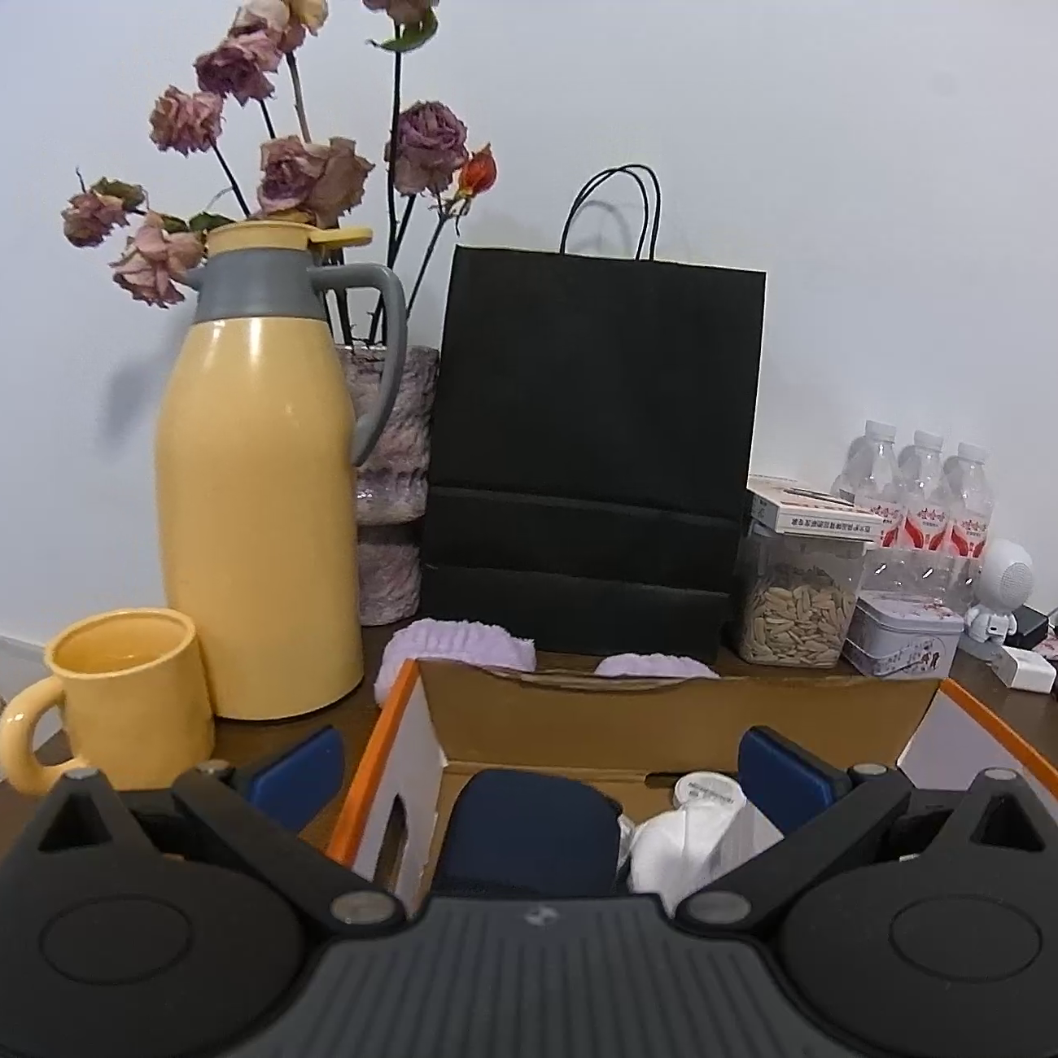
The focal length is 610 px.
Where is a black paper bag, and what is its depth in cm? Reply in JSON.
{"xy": [593, 402], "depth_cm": 44.7}
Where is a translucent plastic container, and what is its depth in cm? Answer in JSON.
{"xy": [797, 582], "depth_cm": 46.9}
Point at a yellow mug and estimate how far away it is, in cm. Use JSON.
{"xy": [128, 684], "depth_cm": 24.5}
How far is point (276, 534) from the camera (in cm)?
32.5
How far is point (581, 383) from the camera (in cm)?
44.4
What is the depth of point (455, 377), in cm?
44.8
